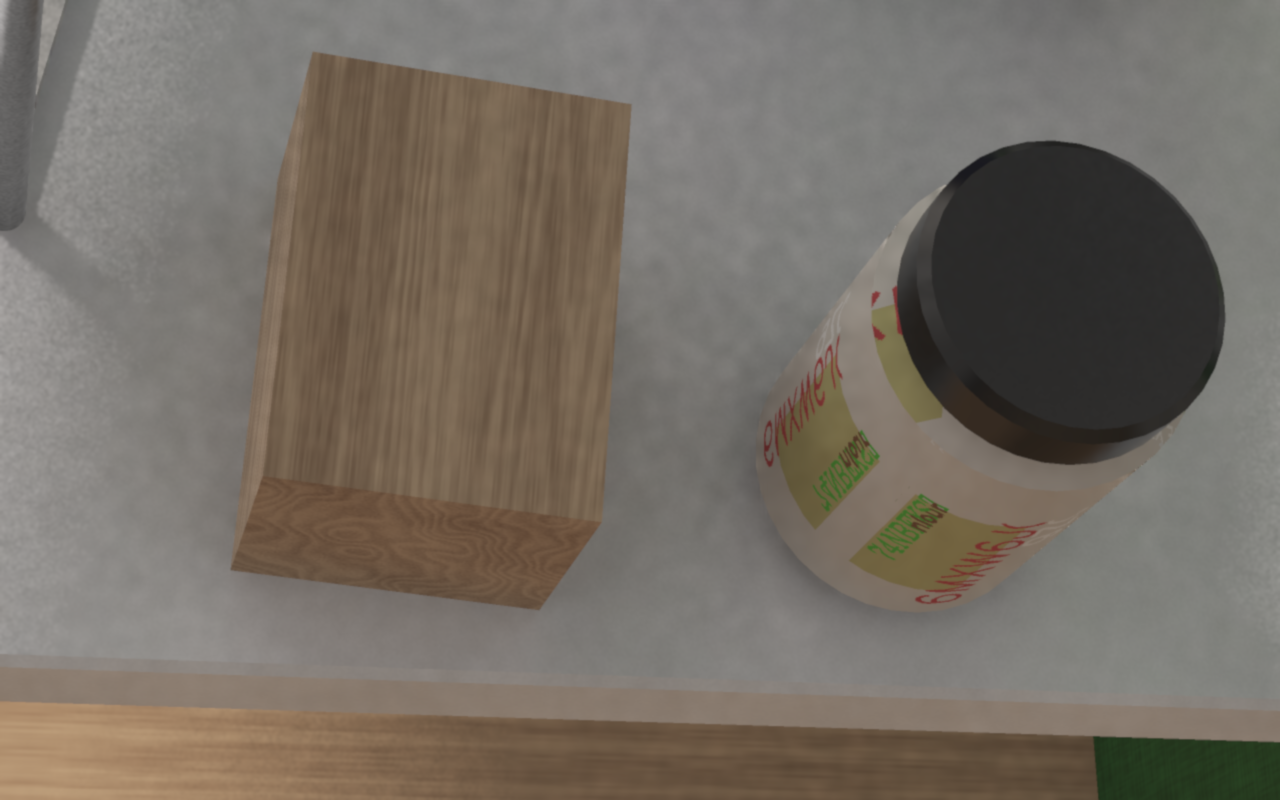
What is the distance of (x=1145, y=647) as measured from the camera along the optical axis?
1.947 ft

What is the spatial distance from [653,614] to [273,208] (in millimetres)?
113

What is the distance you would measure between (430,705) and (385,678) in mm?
22

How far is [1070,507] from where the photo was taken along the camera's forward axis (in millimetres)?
521

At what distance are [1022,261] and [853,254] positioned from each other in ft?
0.37

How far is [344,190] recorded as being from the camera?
1.722 ft

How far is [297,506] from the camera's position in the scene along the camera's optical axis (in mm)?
516

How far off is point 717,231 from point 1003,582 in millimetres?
94

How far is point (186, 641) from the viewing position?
54.7 cm

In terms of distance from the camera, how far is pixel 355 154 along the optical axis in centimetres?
52.8

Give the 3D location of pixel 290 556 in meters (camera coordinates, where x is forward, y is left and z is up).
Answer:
(0.544, 0.066, -0.030)

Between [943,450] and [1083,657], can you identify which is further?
[1083,657]

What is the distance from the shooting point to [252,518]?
20.64 inches

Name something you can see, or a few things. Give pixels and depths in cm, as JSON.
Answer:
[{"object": "block", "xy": [435, 336], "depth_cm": 51.9}]

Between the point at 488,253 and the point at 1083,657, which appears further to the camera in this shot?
the point at 1083,657

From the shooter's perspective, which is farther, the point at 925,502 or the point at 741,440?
the point at 741,440

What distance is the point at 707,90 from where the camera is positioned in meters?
0.61

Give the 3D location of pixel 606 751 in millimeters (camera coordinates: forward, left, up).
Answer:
(1497, 17, -183)
